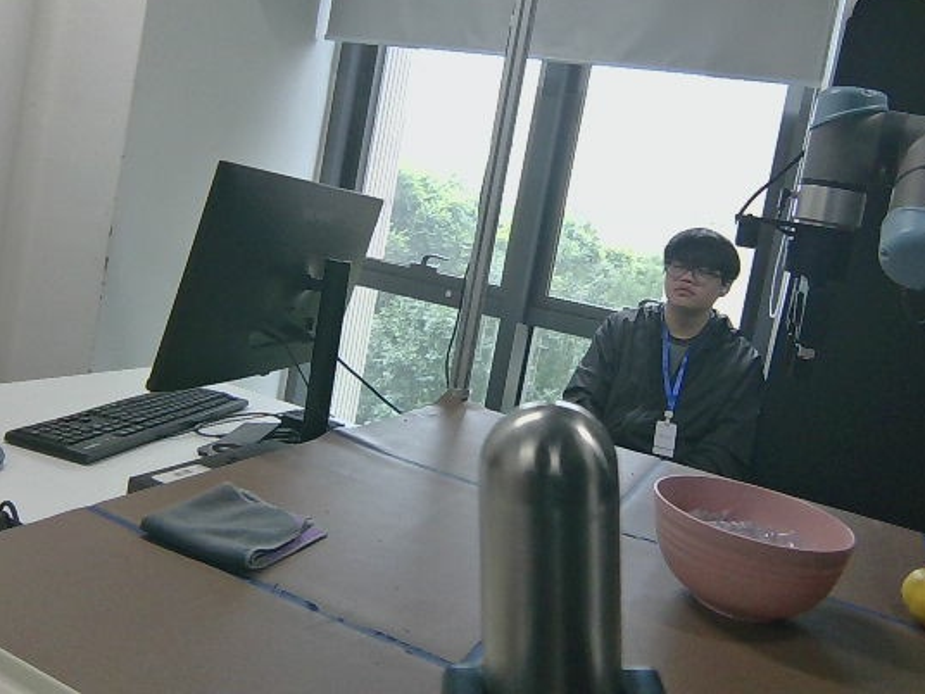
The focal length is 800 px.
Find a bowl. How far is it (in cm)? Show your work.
Pixel: (755, 551)
Edges: (657, 526), (837, 578)
Size in the image = √((837 − 657)² + (578 − 526)²) = 187 px
Physical size ≈ 16.7 cm
Distance = focal length × physical size ÷ size in the image = 800 × 16.7 ÷ 187 = 71.4 cm
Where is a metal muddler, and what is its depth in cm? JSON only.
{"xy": [551, 563], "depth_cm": 13.6}
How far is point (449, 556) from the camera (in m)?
0.80
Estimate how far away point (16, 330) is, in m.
2.33
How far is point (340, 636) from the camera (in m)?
0.62
